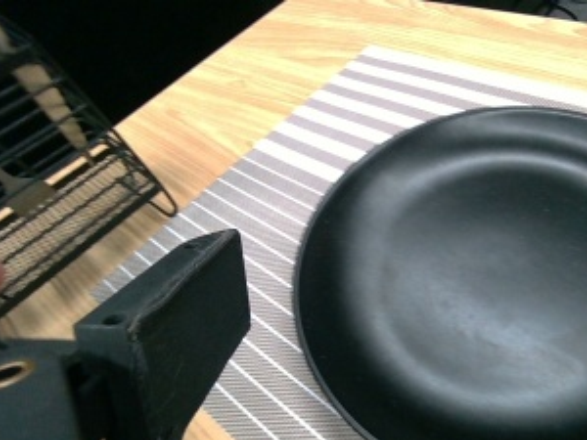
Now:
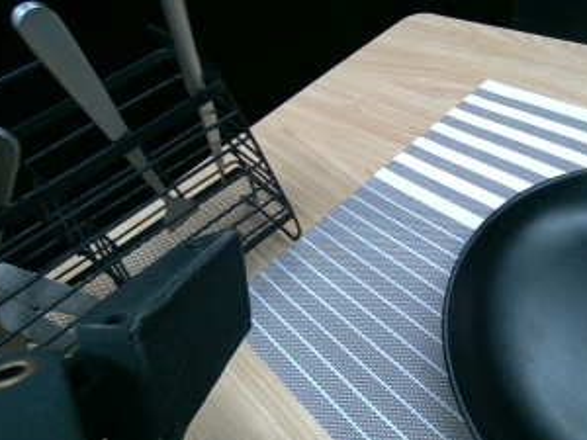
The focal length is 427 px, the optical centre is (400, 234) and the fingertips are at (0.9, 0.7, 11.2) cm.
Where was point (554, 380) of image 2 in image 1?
[405, 318]
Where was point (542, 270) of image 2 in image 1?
[400, 216]
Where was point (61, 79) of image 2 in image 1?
out of view
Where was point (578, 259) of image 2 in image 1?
[435, 202]
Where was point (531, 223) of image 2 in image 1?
[390, 173]
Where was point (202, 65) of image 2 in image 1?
[8, 27]
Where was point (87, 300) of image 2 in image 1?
out of view
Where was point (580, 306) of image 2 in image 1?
[433, 245]
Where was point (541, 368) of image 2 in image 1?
[393, 307]
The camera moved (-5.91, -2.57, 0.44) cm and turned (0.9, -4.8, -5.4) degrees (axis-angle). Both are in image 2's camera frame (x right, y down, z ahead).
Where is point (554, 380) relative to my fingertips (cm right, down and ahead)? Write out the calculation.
In image 1: (405, 318)
Lens distortion: small
With the camera's turn undone = (405, 318) rotated by (-0.9, 4.8, 5.4) degrees = (433, 327)
Shift in x = 433 - 554 = -121 px
Pixels from centre = 433 - 400 = 33 px
Depth = (focal length × move right - pixels from centre × move ahead) / shift = (427 × (-5.91) - 33 × 0.44) / (-121) = (-2523.57 - 14.52) / (-121) = -2538.09 / (-121) = 21.0 cm
Right of the camera = (x - centre x) × depth / focal length = (554 - 400) × 21.0 / 427 = 7.6 cm
Down from the camera = (y - centre y) × depth / focal length = (380 - 234) × 21.0 / 427 = 7.2 cm
From the fingertips = (right, down, depth) - fingertips = (7.6, 7.2, 21.0) - (0.9, 0.7, 11.2) = (6.7, 6.5, 9.8) cm
Between the fingers? no
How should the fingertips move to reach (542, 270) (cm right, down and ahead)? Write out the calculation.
In image 1: (400, 216)
Lens distortion: small
With the camera's turn undone = (400, 216) rotated by (-0.9, 4.8, 5.4) degrees = (437, 224)
Shift in x = 437 - 542 = -105 px
Pixels from centre = 437 - 400 = 37 px
Depth = (focal length × move right - pixels from centre × move ahead) / shift = (427 × (-5.91) - 37 × 0.44) / (-105) = (-2523.57 - 16.28) / (-105) = -2539.85 / (-105) = 24.2 cm
Right of the camera = (x - centre x) × depth / focal length = (542 - 400) × 24.2 / 427 = 8.0 cm
Down from the camera = (y - centre y) × depth / focal length = (270 - 234) × 24.2 / 427 = 2.0 cm
From the fingertips = (right, down, depth) - fingertips = (8.0, 2.0, 24.2) - (0.9, 0.7, 11.2) = (7.1, 1.3, 13.0) cm
Between the fingers? no
